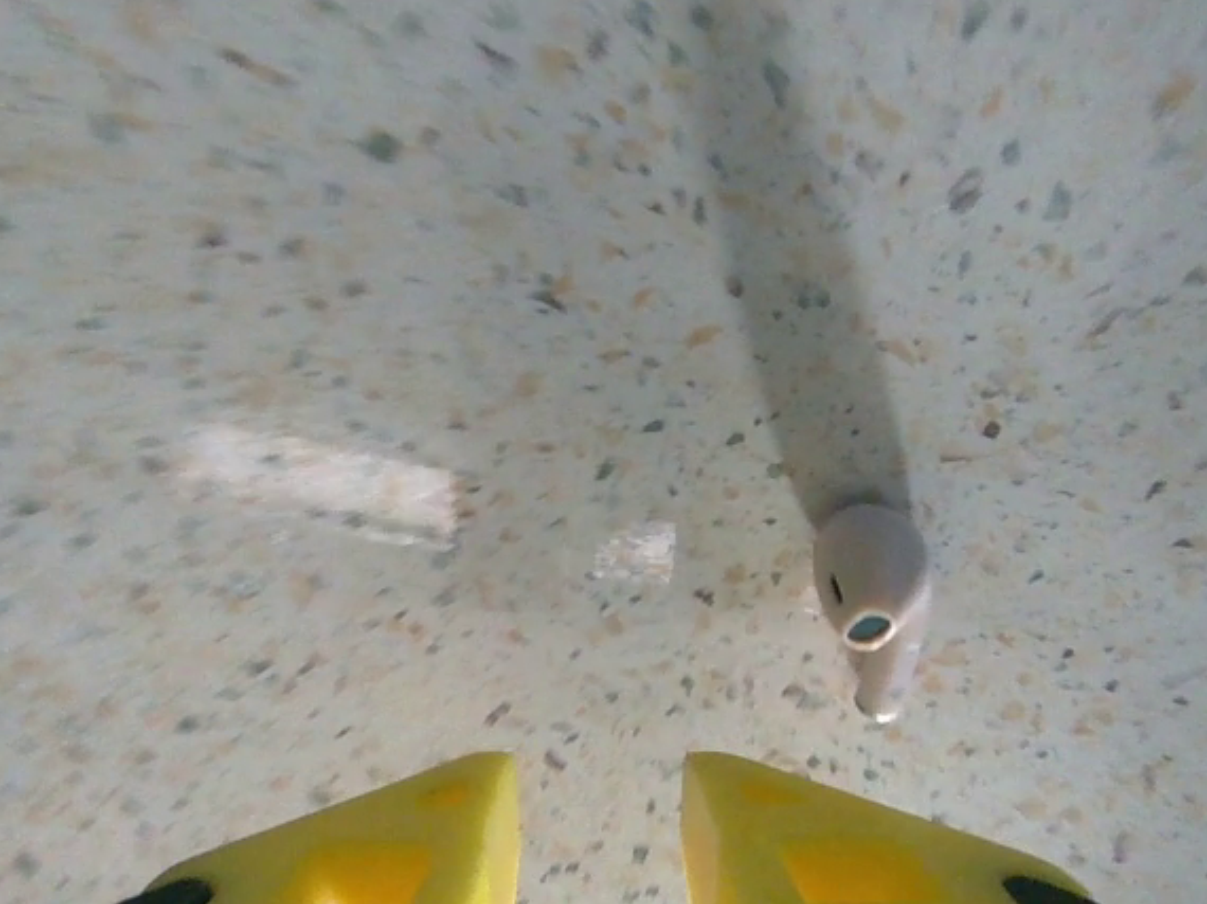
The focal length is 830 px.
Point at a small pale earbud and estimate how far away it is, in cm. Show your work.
Location: (873, 583)
Edges: (826, 619), (931, 604)
Span in pixels = √((931 − 826)² + (619 − 604)²) = 106 px
Physical span ≈ 1.2 cm
Distance = focal length × physical span / span in pixels = 830 × 1.2 / 106 = 9.4 cm
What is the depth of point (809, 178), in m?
0.09
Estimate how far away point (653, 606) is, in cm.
11.1
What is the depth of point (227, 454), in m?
0.11
